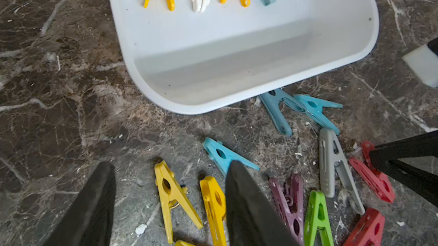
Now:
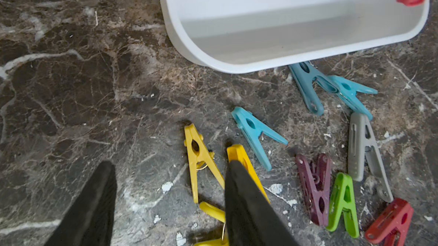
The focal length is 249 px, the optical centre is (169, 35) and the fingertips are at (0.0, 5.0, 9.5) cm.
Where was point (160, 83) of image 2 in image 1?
[128, 122]
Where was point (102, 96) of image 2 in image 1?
[68, 143]
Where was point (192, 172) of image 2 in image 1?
[164, 212]
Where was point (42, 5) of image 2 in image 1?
[0, 55]
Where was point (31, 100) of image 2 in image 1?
out of view
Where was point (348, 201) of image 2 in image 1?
[322, 219]
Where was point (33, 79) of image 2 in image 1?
out of view
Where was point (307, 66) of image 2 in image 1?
[273, 89]
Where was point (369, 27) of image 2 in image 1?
[329, 45]
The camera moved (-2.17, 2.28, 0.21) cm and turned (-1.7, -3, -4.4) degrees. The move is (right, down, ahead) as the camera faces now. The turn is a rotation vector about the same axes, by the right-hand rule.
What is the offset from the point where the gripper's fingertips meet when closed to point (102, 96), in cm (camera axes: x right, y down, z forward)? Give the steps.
Same point in image 1: (68, 143)
Lens distortion: small, but non-square pixels can throw off triangulation
Depth by eye ≈ 20.6 cm
Right of the camera ≈ -5.5 cm
Down from the camera ≈ 4.7 cm
Offset = (right, down, depth) − fingertips = (-5.5, 4.7, 20.6) − (0.0, 5.0, 9.5) = (-5.5, -0.3, 11.1) cm
If I closed now, would that point be between the fingertips? no
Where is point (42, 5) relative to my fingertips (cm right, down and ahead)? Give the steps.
Same point in image 1: (0, 55)
Lens distortion: small, but non-square pixels can throw off triangulation
Depth by eye ≈ 20.8 cm
Right of the camera = (x − centre x) × depth ÷ focal length = (42 − 169) × 20.8 ÷ 249 = -10.6 cm
Down from the camera = (y − centre y) × depth ÷ focal length = (5 − 35) × 20.8 ÷ 249 = -2.5 cm
Offset = (right, down, depth) − fingertips = (-10.6, -2.5, 20.8) − (0.0, 5.0, 9.5) = (-10.6, -7.5, 11.3) cm
If I closed now, would that point be between the fingertips? no
